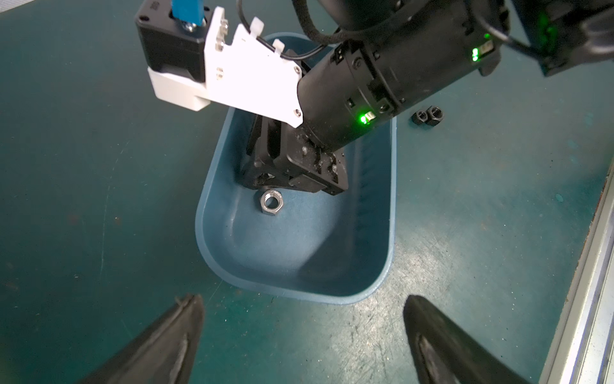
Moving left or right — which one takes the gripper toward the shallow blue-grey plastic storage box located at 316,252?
right

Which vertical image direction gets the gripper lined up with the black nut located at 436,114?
up

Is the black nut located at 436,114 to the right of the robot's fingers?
yes

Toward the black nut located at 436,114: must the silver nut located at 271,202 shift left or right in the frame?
right

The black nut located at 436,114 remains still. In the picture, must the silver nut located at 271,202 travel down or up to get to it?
up

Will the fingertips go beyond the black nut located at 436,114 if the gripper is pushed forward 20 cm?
no

